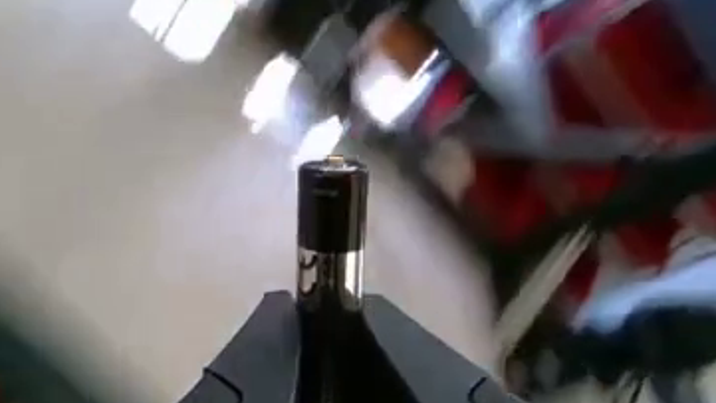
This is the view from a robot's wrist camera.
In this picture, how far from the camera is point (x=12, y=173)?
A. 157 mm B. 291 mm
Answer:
B
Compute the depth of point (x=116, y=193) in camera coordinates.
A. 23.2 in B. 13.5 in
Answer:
B
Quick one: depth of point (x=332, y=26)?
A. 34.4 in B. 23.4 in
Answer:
B
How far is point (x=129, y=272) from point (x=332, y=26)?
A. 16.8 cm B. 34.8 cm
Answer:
B
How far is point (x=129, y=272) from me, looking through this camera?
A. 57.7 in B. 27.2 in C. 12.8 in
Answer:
C
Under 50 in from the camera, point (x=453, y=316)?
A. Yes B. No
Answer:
A
